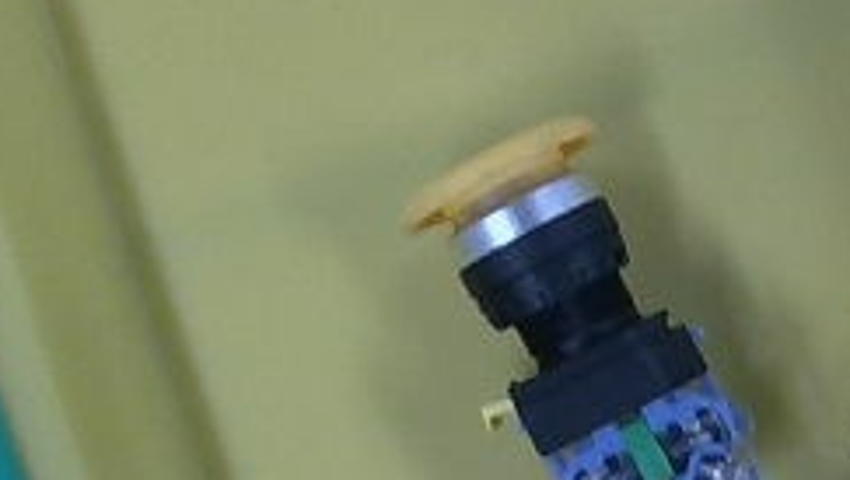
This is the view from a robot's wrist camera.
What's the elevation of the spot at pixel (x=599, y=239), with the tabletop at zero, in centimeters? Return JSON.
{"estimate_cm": 3.8}
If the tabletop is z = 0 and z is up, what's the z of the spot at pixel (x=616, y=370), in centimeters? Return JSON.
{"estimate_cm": 4.2}
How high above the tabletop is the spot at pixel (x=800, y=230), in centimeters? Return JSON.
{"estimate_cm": 0.0}
